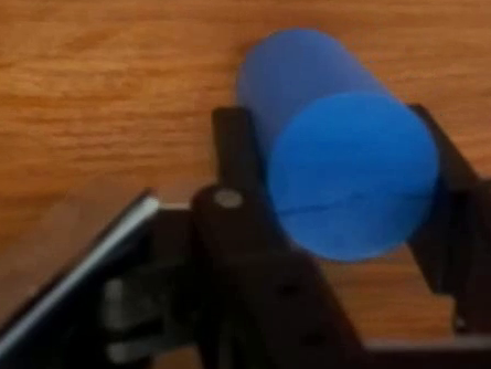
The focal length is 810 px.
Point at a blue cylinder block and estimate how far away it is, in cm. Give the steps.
Position in the image: (353, 178)
Edges: (263, 164), (416, 116)
Size in pixels = √((416 - 263)² + (164 - 116)²) = 160 px
Real size ≈ 2.8 cm
Depth = focal length × real size / size in pixels = 810 × 2.8 / 160 = 14.2 cm
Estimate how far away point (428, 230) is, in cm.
14.4
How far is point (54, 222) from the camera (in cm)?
11.8
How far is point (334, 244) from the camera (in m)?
0.14
